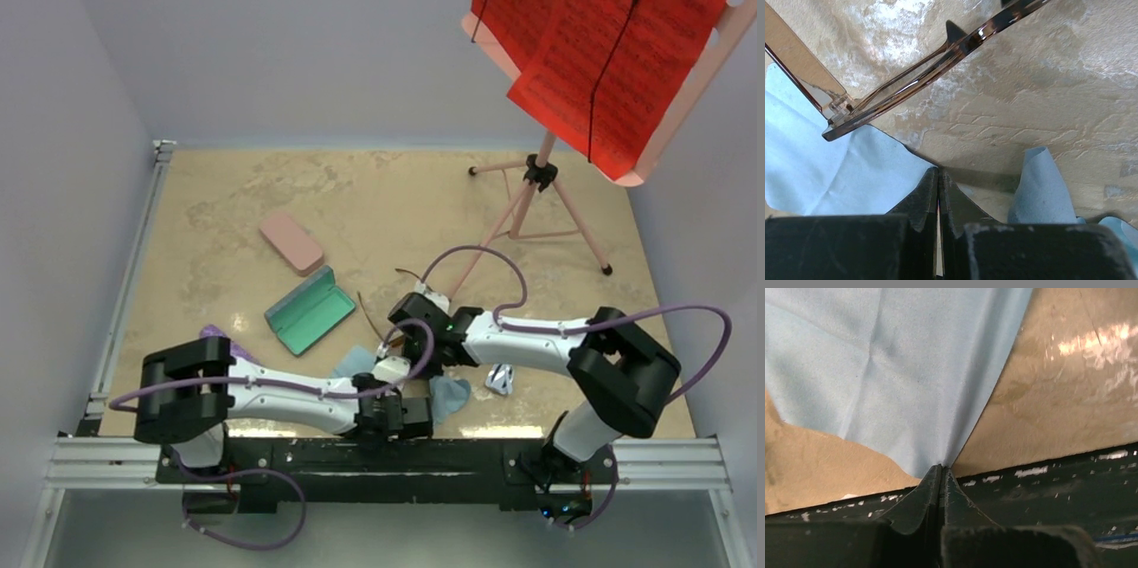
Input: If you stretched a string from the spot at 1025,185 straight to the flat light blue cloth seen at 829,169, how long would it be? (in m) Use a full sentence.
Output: The segment joining the spot at 1025,185 and the flat light blue cloth seen at 829,169 has a length of 0.134 m.
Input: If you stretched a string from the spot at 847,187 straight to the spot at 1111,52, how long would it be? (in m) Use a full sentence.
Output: The segment joining the spot at 847,187 and the spot at 1111,52 has a length of 0.173 m.
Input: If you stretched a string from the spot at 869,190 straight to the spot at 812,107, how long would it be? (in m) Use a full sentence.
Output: The segment joining the spot at 869,190 and the spot at 812,107 has a length of 0.068 m.
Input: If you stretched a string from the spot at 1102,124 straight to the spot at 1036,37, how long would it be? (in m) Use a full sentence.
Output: The segment joining the spot at 1102,124 and the spot at 1036,37 has a length of 0.048 m.
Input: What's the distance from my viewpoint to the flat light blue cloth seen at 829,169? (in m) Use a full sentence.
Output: The camera is separated from the flat light blue cloth seen at 829,169 by 0.175 m.
